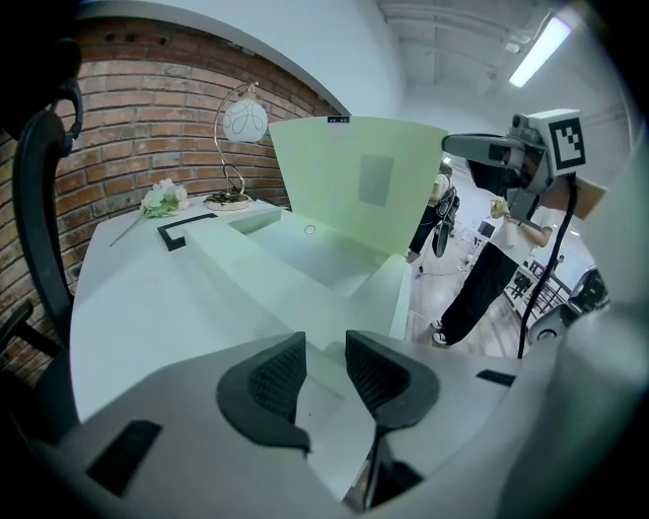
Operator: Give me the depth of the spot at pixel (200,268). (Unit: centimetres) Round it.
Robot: 19
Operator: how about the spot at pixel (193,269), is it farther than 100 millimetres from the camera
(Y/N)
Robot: Y
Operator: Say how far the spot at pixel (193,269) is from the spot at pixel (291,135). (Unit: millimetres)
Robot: 288
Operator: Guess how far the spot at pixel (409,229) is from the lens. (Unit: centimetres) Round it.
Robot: 24
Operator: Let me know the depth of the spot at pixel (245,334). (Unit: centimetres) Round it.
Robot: 15
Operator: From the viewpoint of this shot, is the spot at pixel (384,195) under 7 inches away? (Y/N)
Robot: N
